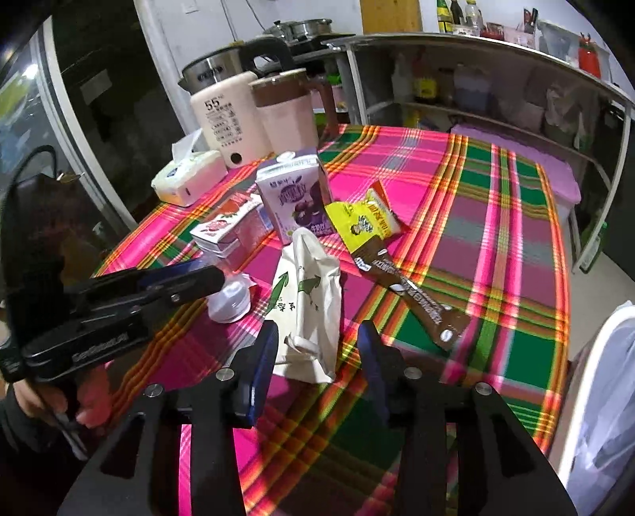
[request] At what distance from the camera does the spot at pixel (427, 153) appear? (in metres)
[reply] Maybe 0.276 metres.
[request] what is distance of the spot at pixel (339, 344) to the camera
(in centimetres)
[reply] I'd say 14.6 centimetres.
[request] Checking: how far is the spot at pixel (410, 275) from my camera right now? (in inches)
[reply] About 6.5 inches from the camera.
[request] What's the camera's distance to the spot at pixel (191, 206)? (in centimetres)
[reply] About 33.3 centimetres.
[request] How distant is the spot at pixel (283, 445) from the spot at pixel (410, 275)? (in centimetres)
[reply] 14.0 centimetres
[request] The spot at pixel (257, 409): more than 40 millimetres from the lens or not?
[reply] Yes.
